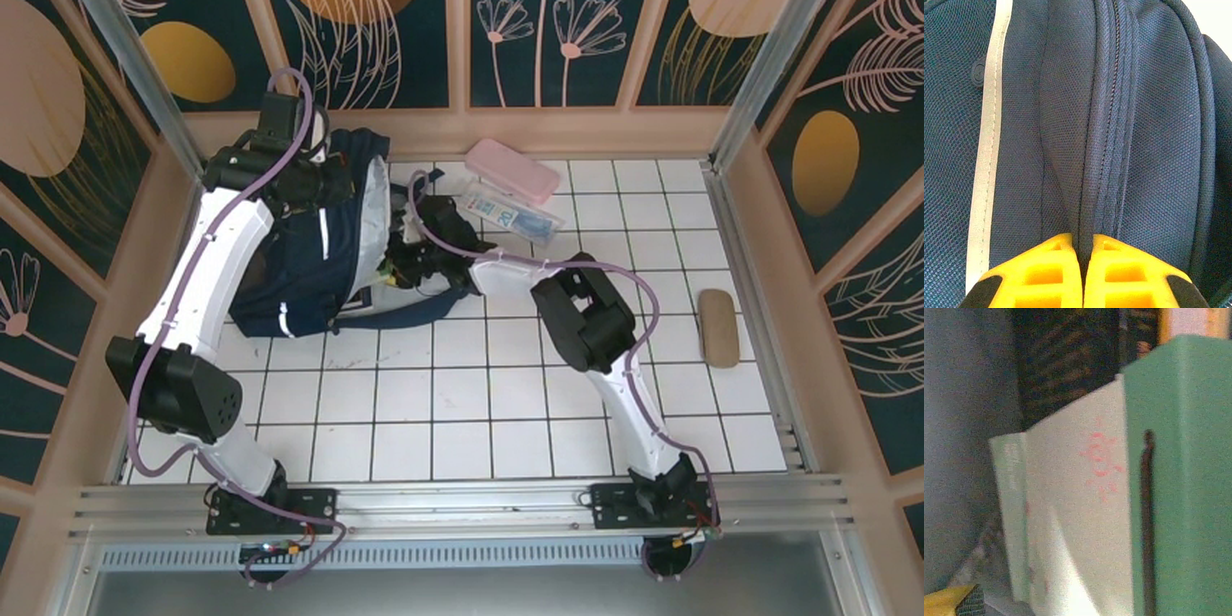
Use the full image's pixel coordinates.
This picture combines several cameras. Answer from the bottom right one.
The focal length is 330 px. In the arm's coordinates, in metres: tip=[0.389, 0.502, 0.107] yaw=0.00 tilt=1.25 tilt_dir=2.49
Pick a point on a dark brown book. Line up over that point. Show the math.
Dark brown book: at (1063, 351)
Going straight down, the gripper lands at: (1106, 598)
Gap right in the picture ~ -0.036 m
Gap up in the picture ~ 0.097 m
Picture right, in the arm's axes = (cos(yaw), sin(yaw)) = (cos(0.00), sin(0.00)) = (1.000, 0.000)
Picture up, in the arm's axes = (-sin(yaw), cos(yaw)) = (0.000, 1.000)
Move = gap right * picture right + gap up * picture up = -0.036 * (1.000, 0.000) + 0.097 * (0.000, 1.000) = (-0.036, 0.097) m
Target = tip + move = (0.389, 0.502) + (-0.036, 0.097) = (0.353, 0.599) m
Distance to move = sqrt((-0.036)**2 + 0.097**2) = 0.103 m
Lined up before moving (within 0.02 m)? 0.103 >= 0.02, so no
